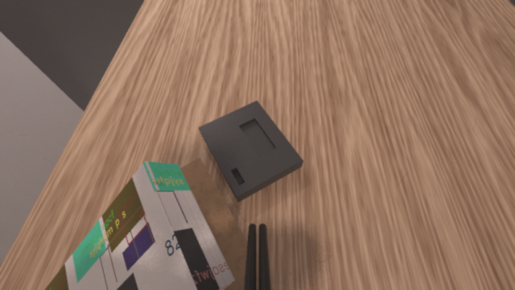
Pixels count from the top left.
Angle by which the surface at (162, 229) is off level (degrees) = 36 deg
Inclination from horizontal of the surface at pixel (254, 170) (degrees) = 0 deg
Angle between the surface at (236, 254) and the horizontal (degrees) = 0 deg
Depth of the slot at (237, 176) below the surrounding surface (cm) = 1 centimeter
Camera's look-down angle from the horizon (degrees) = 58 deg
